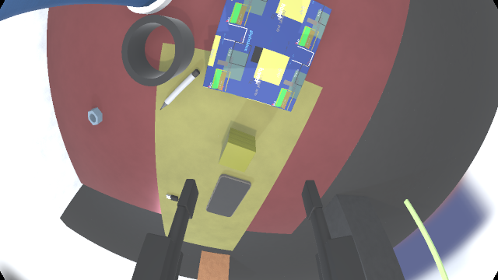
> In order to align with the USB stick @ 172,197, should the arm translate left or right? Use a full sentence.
Relative to my fingers, the USB stick @ 172,197 is on my left.
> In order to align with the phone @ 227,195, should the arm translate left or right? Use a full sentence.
Relative to my fingers, the phone @ 227,195 is on my left.
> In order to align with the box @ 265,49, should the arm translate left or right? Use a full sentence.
Relative to my fingers, the box @ 265,49 is on my right.
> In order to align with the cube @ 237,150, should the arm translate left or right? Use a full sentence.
Relative to my fingers, the cube @ 237,150 is on my left.
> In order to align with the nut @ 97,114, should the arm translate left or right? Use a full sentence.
Relative to my fingers, the nut @ 97,114 is on my left.
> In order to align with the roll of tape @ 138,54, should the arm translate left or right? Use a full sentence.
Relative to my fingers, the roll of tape @ 138,54 is on my left.
